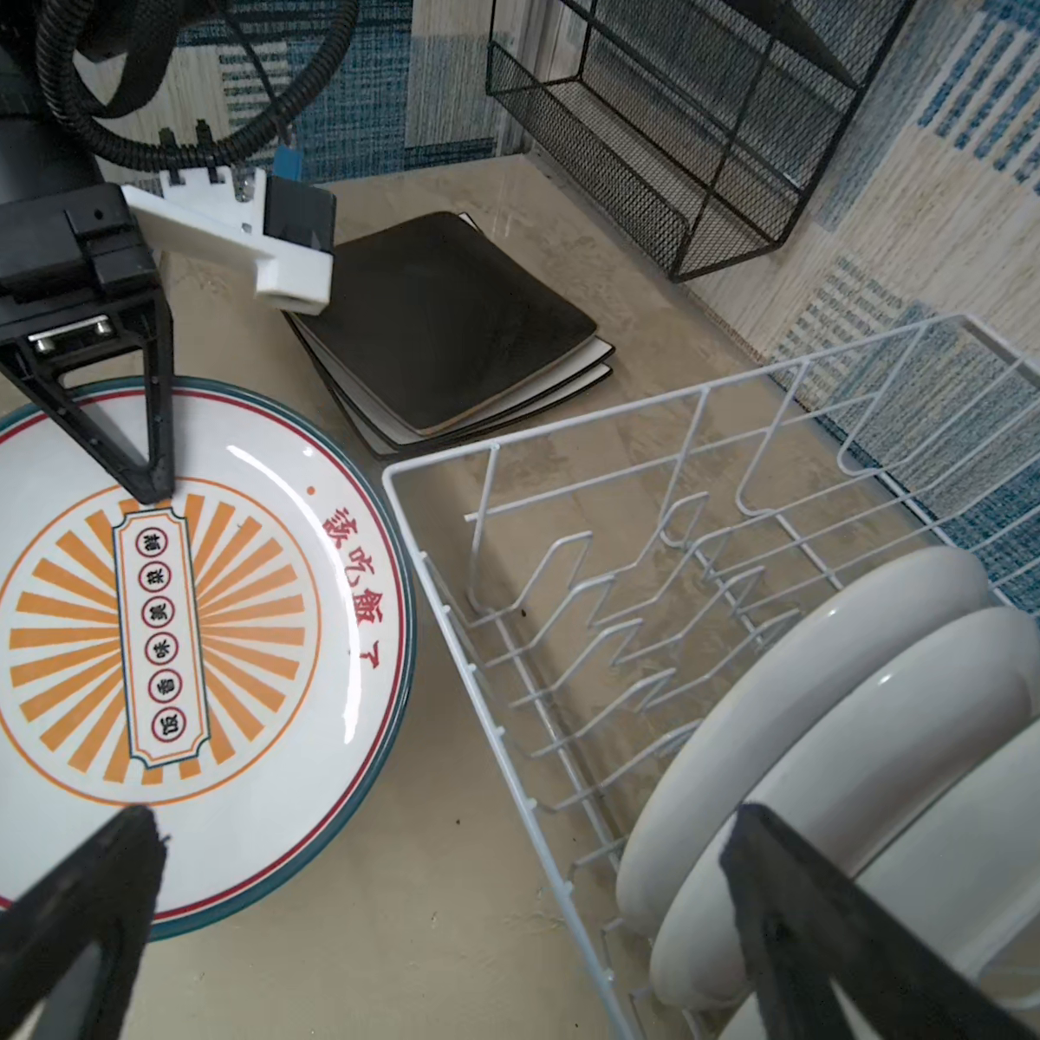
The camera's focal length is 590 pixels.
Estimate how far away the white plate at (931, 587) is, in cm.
20.0
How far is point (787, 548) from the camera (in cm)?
42.8
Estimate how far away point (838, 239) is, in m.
0.490
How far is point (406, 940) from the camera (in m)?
0.275
